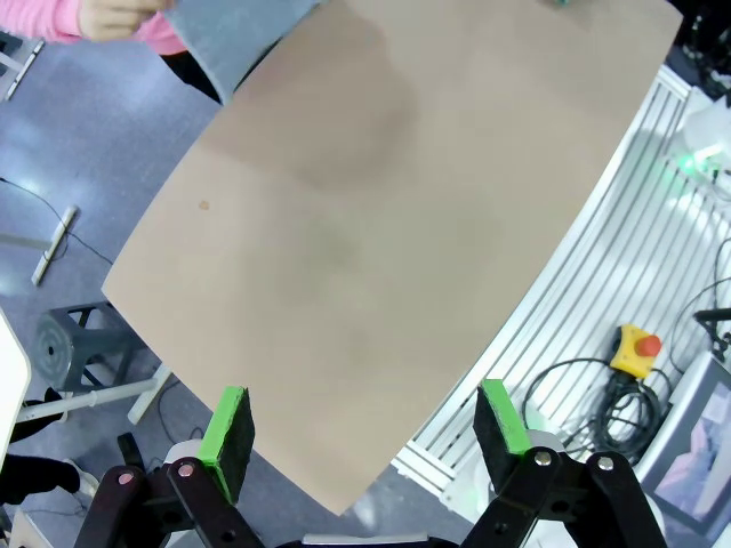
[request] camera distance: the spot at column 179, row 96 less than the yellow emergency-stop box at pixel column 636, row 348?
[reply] No.
